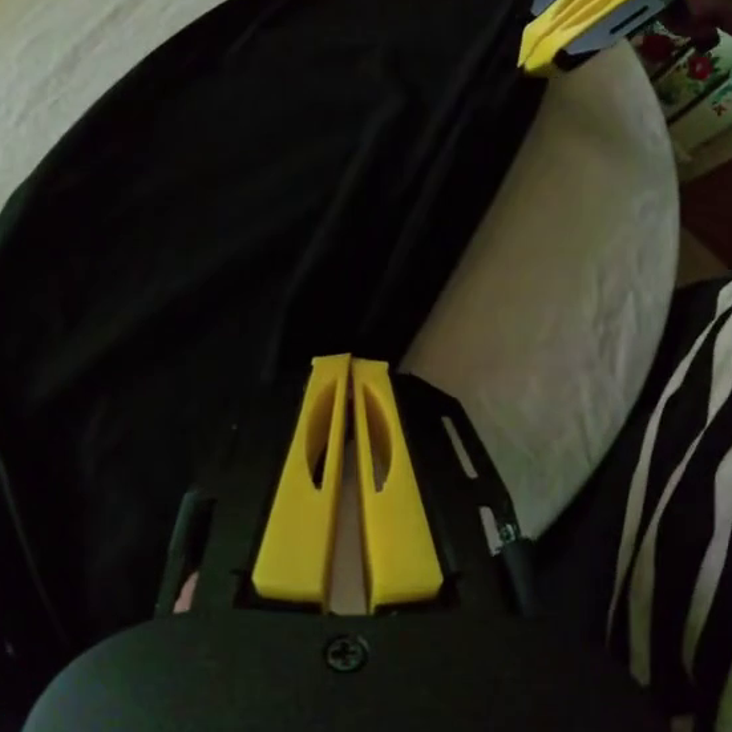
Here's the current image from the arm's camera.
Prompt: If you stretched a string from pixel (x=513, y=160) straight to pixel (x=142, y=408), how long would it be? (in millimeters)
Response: Approx. 327mm.

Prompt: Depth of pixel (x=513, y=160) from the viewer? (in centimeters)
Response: Approx. 25.6cm.

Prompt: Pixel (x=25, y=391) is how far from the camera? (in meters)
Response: Approx. 0.204m.

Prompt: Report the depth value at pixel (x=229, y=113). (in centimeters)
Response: Approx. 23.5cm.

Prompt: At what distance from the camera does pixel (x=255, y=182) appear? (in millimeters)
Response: Approx. 237mm.

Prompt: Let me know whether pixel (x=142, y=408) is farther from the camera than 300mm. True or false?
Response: False.

